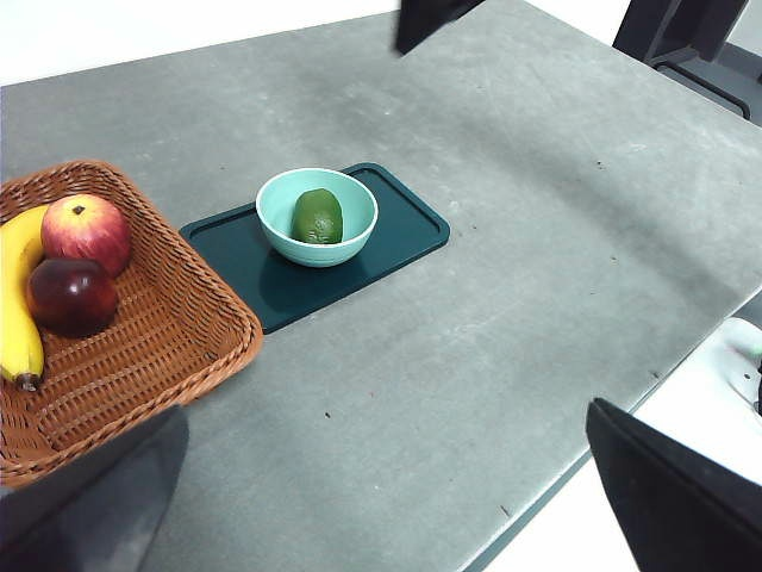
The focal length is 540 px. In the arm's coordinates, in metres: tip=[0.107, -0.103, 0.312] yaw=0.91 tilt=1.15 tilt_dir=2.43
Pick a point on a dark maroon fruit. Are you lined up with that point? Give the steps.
Dark maroon fruit: pixel (72, 297)
Where the gripper would land if lowered straight down: below the image
Error right in the image ≈ -0.224 m
Error up in the image ≈ 0.228 m
Image right, in the arm's axes = (cos(yaw), sin(yaw)) = (cos(0.91), sin(0.91)) = (0.614, 0.790)
Image up, in the arm's axes = (-sin(yaw), cos(yaw)) = (-0.790, 0.614)
Move = error right × image right + error up × image up = -0.224 × (0.614, 0.790) + 0.228 × (-0.790, 0.614) = (-0.318, -0.037) m
Goal = tip + move = (0.107, -0.103) + (-0.318, -0.037) = (-0.211, -0.140) m
Length of the move = √((-0.318)² + (-0.037)²) = 0.320 m
Lined up (within 0.02 m)? 0.320 ≥ 0.02, so no
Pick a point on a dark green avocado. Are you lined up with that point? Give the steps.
Dark green avocado: pixel (316, 216)
Where the gripper would land if lowered straight down: below the image
Error right in the image ≈ -0.049 m
Error up in the image ≈ 0.368 m
Image right, in the arm's axes = (cos(yaw), sin(yaw)) = (cos(0.91), sin(0.91)) = (0.614, 0.790)
Image up, in the arm's axes = (-sin(yaw), cos(yaw)) = (-0.790, 0.614)
Move = error right × image right + error up × image up = -0.049 × (0.614, 0.790) + 0.368 × (-0.790, 0.614) = (-0.321, 0.187) m
Goal = tip + move = (0.107, -0.103) + (-0.321, 0.187) = (-0.214, 0.084) m
Length of the move = √((-0.321)² + 0.187²) = 0.371 m
Lined up (within 0.02 m)? 0.371 ≥ 0.02, so no
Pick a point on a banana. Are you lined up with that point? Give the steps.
Banana: pixel (16, 299)
Where the gripper would land if lowered straight down: below the image
Error right in the image ≈ -0.272 m
Error up in the image ≈ 0.232 m
Image right, in the arm's axes = (cos(yaw), sin(yaw)) = (cos(0.91), sin(0.91)) = (0.614, 0.790)
Image up, in the arm's axes = (-sin(yaw), cos(yaw)) = (-0.790, 0.614)
Move = error right × image right + error up × image up = -0.272 × (0.614, 0.790) + 0.232 × (-0.790, 0.614) = (-0.350, -0.072) m
Goal = tip + move = (0.107, -0.103) + (-0.350, -0.072) = (-0.243, -0.175) m
Length of the move = √((-0.350)² + (-0.072)²) = 0.357 m
Lined up (within 0.02 m)? 0.357 ≥ 0.02, so no
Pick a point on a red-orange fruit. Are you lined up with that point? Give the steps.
Red-orange fruit: pixel (86, 230)
Where the gripper would land if lowered straight down: below the image
Error right in the image ≈ -0.232 m
Error up in the image ≈ 0.289 m
Image right, in the arm's axes = (cos(yaw), sin(yaw)) = (cos(0.91), sin(0.91)) = (0.614, 0.790)
Image up, in the arm's axes = (-sin(yaw), cos(yaw)) = (-0.790, 0.614)
Move = error right × image right + error up × image up = -0.232 × (0.614, 0.790) + 0.289 × (-0.790, 0.614) = (-0.371, -0.006) m
Goal = tip + move = (0.107, -0.103) + (-0.371, -0.006) = (-0.264, -0.109) m
Length of the move = √((-0.371)² + (-0.006)²) = 0.371 m
Lined up (within 0.02 m)? 0.371 ≥ 0.02, so no
